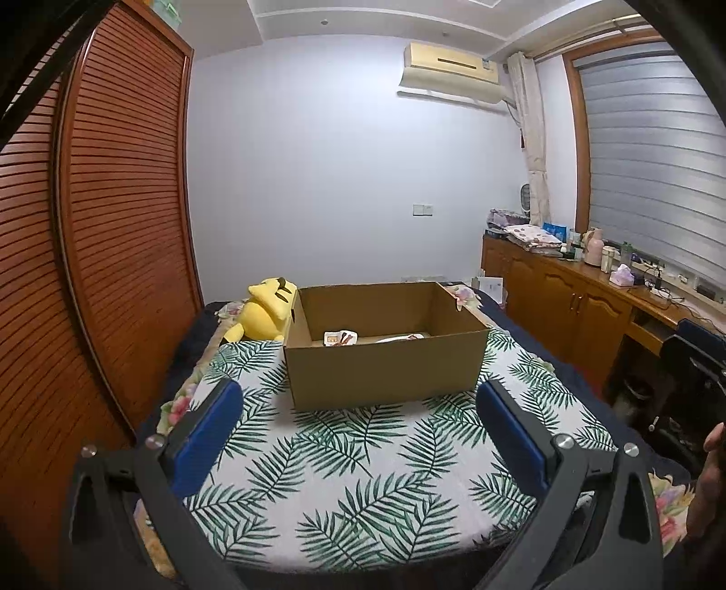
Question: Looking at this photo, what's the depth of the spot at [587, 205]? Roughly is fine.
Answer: 145 cm.

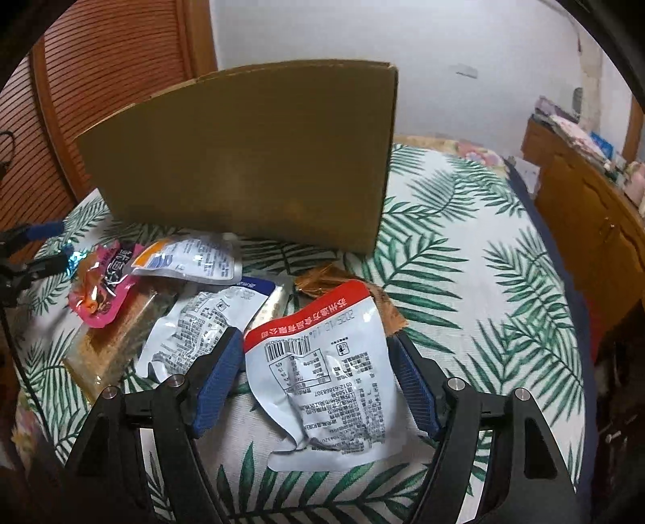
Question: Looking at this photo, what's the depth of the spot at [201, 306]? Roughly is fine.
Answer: 13 cm.

